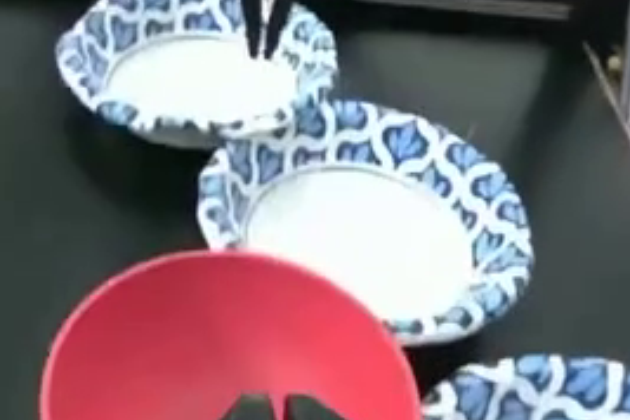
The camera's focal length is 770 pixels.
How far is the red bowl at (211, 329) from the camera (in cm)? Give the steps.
True size ~ 14.9 cm
Opposite edges: (43, 419), (386, 332)
Size in pixels = sqrt((386 - 43)**2 + (419 - 332)**2) = 354 px
Depth = focal length * true size / size in pixels = 770 * 14.9 / 354 = 32.4 cm
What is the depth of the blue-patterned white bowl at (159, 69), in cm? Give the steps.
True size ~ 18.2 cm
Opposite edges: (57, 62), (336, 62)
Size in pixels = 336 - 57 = 279 px
Depth = focal length * true size / size in pixels = 770 * 18.2 / 279 = 50.2 cm
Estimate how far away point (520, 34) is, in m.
0.640
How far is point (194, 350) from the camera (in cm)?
36.1
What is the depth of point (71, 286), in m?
0.424
